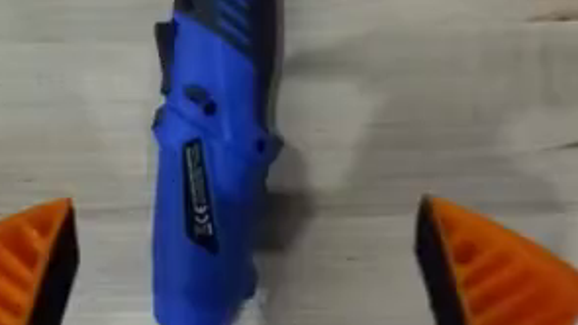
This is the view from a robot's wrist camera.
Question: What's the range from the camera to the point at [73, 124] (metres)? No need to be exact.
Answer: Approximately 0.36 m

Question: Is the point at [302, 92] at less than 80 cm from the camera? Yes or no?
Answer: Yes

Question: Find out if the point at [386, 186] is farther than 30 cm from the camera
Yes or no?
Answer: Yes

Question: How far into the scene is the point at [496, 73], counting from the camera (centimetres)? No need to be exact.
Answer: Approximately 36 cm

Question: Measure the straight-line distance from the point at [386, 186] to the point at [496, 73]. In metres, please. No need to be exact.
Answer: Approximately 0.08 m

